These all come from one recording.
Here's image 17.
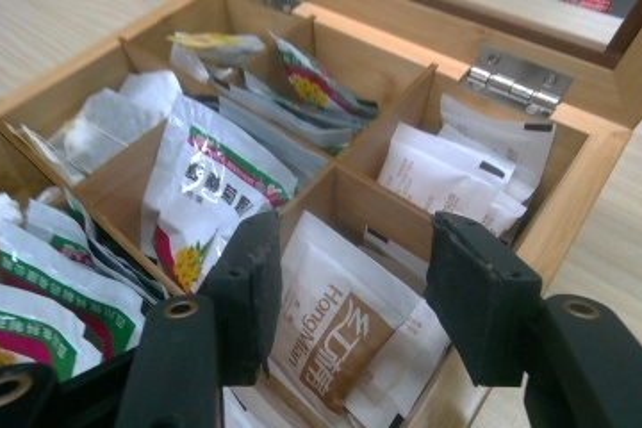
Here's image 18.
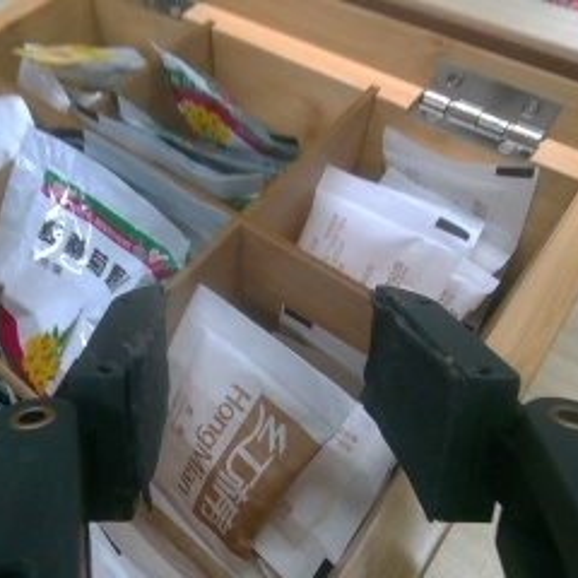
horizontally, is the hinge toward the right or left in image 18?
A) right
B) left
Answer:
A
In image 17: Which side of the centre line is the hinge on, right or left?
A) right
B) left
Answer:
A
